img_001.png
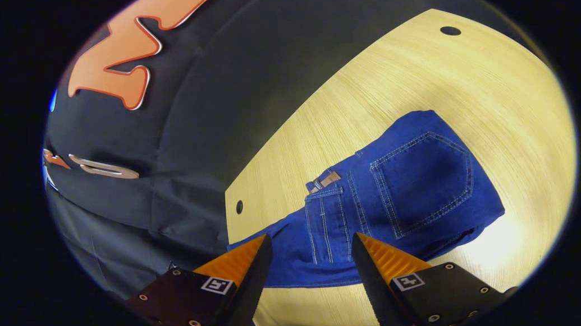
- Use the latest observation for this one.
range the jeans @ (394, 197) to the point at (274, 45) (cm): 34.8
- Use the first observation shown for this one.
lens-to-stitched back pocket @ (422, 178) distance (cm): 17.8
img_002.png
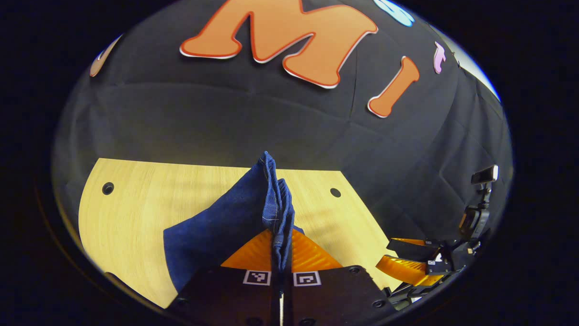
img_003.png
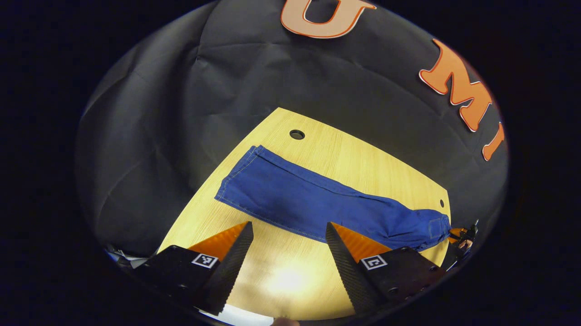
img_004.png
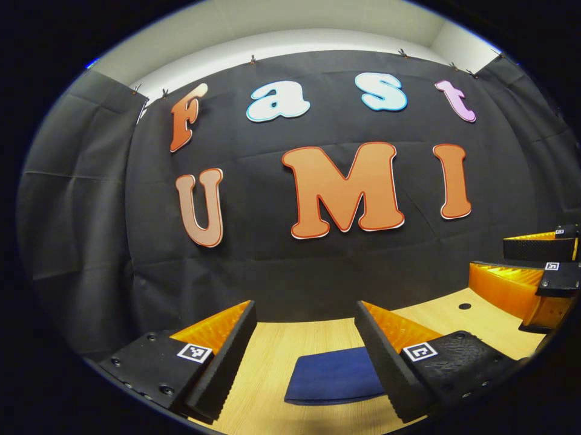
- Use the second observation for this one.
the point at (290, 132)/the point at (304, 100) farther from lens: point at (290, 132)
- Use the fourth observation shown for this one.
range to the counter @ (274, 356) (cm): 43.7
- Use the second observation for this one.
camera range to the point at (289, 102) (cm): 34.6
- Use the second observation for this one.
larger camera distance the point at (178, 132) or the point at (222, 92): point at (178, 132)
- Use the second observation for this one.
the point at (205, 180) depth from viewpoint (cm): 43.4
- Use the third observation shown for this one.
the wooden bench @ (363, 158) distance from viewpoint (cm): 49.0
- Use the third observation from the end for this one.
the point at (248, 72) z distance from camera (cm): 25.2
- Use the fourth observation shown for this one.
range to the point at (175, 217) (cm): 68.8
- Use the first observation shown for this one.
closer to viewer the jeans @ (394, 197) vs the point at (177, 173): jeans @ (394, 197)
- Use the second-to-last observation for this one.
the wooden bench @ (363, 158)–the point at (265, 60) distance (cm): 55.3
